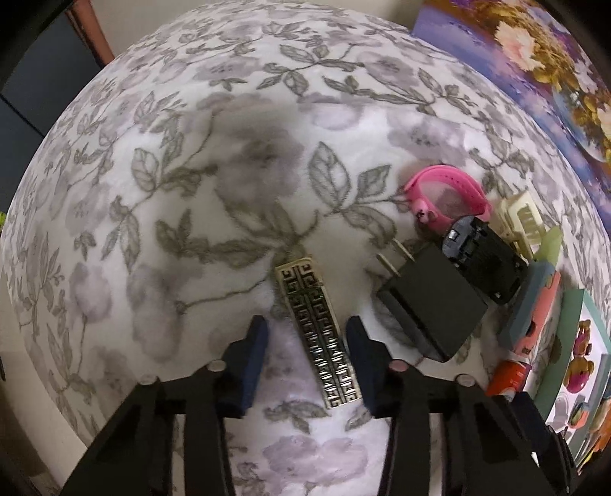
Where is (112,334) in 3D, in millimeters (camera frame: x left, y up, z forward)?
(138, -52, 121)

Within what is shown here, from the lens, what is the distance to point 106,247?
0.132 meters

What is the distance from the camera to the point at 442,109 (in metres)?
0.161

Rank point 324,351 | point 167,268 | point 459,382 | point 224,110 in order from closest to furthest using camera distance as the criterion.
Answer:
point 459,382 → point 324,351 → point 167,268 → point 224,110

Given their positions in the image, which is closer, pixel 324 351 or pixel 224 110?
pixel 324 351

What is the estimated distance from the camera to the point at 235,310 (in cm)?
12.7

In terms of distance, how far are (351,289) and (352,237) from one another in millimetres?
30

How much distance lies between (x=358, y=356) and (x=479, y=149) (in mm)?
206

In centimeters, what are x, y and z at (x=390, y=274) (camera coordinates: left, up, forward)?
(-5.0, -0.7, 13.2)

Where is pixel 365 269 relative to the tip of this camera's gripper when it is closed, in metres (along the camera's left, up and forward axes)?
(-0.036, 0.030, 0.002)

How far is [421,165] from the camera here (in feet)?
0.483

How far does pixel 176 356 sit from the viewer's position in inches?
4.74

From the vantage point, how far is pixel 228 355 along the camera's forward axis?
88mm

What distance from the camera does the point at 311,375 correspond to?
0.121 metres

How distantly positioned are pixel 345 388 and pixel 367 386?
0.123 feet

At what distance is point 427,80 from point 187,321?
1.027 feet

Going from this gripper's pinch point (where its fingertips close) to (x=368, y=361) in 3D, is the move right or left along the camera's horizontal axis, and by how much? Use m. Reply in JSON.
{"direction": "right", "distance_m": 0.025}

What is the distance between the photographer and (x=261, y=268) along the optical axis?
131 mm

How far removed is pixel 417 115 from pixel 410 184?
70 mm

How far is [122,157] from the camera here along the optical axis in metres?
0.148

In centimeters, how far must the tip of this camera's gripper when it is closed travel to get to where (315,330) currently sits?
2.0

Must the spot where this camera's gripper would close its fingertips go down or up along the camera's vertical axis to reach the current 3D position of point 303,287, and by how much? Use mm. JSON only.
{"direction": "up", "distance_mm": 22}

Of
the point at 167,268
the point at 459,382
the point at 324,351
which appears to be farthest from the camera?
the point at 167,268

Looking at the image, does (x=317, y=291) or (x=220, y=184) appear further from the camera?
(x=220, y=184)

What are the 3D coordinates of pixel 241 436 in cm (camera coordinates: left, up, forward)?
(3.9, -10.8, 11.2)

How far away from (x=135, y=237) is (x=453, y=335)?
0.206 m

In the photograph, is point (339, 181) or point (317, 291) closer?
point (317, 291)
